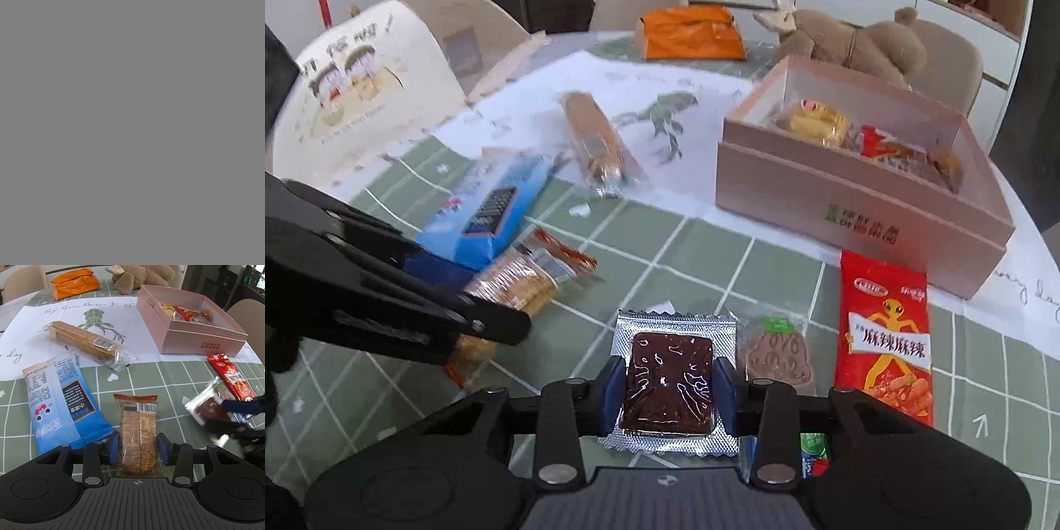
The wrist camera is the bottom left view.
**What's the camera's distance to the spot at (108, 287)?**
Approximately 438 mm.

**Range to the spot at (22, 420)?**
Approximately 163 mm.

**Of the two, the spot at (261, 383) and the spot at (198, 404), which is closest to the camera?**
The spot at (198, 404).

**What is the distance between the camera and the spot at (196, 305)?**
Approximately 354 mm.

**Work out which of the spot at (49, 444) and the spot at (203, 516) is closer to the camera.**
The spot at (203, 516).

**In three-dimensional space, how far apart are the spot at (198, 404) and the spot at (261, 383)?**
Approximately 222 mm.

